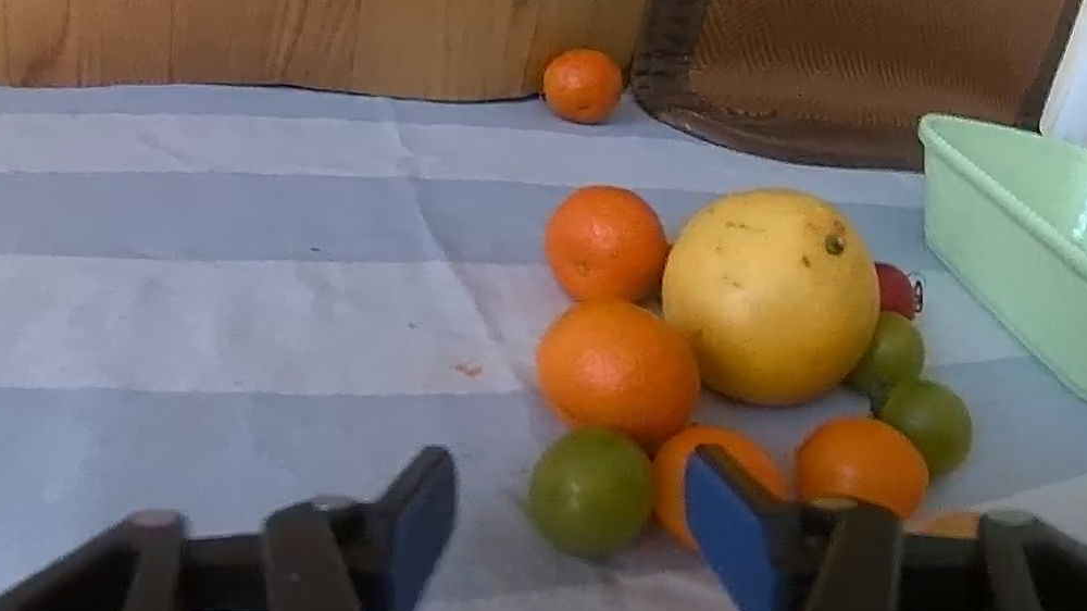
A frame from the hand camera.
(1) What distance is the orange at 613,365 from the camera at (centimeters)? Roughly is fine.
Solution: 19 cm
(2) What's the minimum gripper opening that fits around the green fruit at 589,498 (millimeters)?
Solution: 27 mm
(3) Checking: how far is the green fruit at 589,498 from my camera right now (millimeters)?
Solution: 166 mm
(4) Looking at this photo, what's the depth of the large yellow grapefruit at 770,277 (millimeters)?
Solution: 209 mm
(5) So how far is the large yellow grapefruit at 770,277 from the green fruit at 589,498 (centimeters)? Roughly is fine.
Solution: 8 cm
